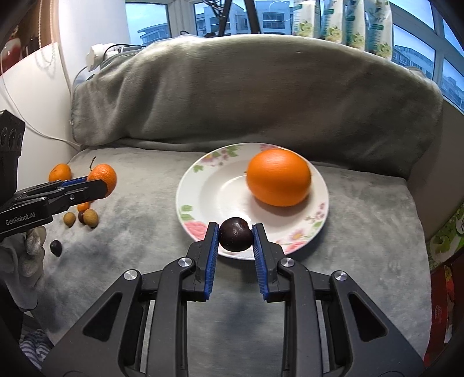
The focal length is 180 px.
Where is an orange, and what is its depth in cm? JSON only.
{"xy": [278, 177], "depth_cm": 17.9}
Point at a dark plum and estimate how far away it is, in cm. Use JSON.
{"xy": [235, 238], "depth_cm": 11.0}
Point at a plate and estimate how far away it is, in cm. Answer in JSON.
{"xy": [203, 203], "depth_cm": 21.6}
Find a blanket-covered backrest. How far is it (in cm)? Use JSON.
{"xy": [246, 95], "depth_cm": 23.2}
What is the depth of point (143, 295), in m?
0.062
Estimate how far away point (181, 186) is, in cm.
21.5
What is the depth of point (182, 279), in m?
0.068
